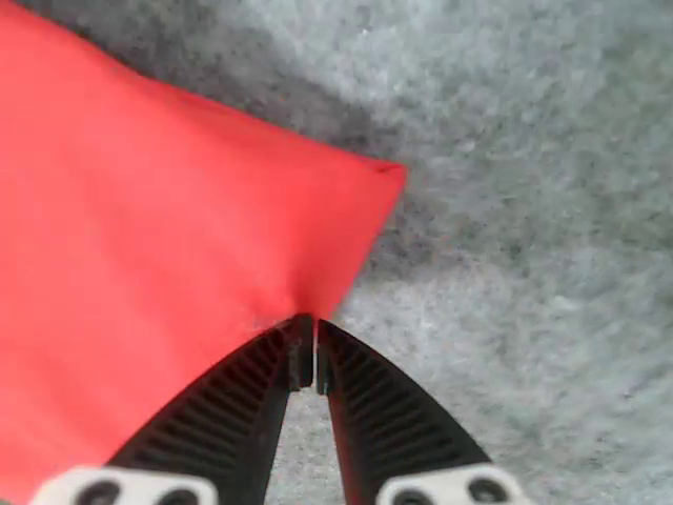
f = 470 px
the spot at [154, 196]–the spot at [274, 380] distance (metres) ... 0.06
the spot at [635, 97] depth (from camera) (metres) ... 0.11
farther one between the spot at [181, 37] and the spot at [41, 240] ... spot at [41, 240]
